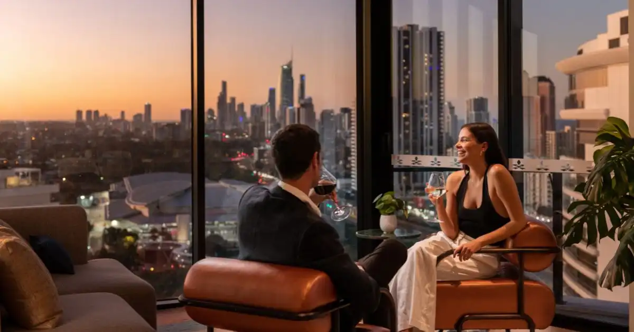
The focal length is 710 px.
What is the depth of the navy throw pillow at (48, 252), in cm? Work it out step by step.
Edges: (29, 236), (74, 273)
Actual span ≈ 32.6 cm
Span in pixels = √((74 − 29)² + (273 − 236)²) = 58 px
Depth = focal length × actual span / span in pixels = 710 × 32.6 / 58 = 399.1 cm
